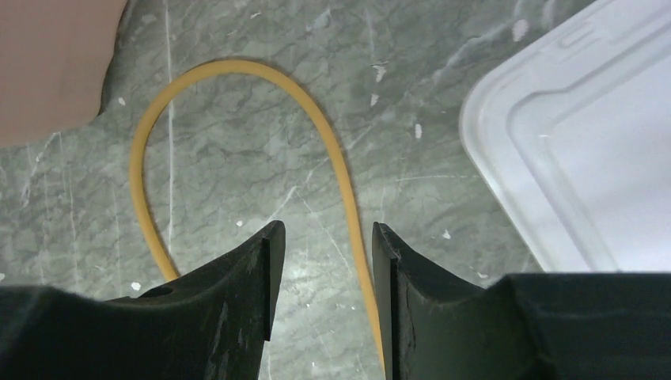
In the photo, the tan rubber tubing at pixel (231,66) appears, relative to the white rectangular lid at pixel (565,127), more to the left.
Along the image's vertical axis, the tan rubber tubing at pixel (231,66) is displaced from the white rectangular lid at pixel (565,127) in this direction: up.
